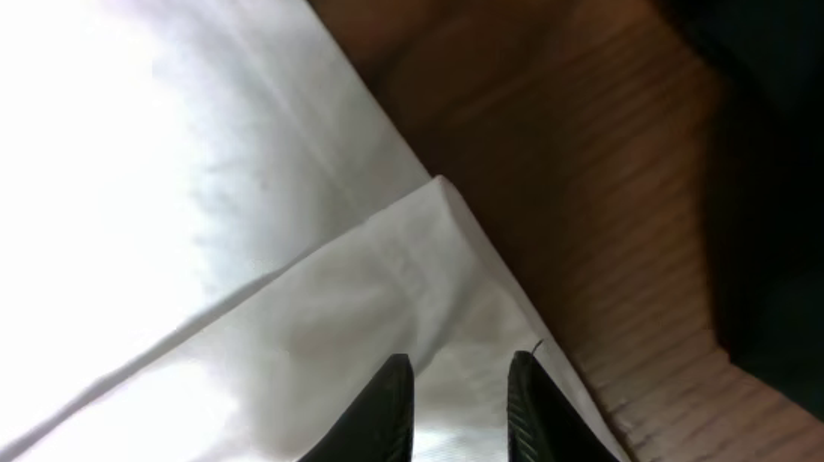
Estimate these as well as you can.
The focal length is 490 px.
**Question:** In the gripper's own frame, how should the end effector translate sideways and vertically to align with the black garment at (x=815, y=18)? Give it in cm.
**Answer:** 6.5 centimetres to the right / 6.7 centimetres up

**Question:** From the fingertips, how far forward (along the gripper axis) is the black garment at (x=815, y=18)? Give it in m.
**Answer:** 0.023 metres

